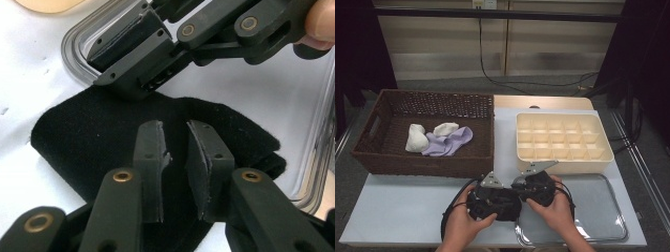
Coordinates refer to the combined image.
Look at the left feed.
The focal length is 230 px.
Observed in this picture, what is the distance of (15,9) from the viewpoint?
0.155 metres

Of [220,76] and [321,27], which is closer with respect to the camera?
[321,27]

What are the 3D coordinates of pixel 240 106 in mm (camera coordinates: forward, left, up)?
(178, -54, 15)

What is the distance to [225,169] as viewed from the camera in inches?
2.67

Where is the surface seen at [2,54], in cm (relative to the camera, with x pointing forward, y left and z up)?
(13.8, 10.4, 4.5)

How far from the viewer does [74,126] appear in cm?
9.9

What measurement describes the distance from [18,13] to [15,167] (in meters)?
0.111

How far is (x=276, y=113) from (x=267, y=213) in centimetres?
15.2

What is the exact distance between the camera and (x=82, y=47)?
0.156 meters

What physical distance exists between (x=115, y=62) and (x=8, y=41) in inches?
3.43

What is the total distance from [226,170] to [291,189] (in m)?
0.115

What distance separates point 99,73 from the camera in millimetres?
149

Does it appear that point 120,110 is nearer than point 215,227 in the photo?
Yes

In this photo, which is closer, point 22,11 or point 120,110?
point 120,110

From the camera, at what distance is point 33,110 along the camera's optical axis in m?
0.130

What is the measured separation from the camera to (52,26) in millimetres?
159

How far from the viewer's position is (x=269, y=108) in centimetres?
18.6
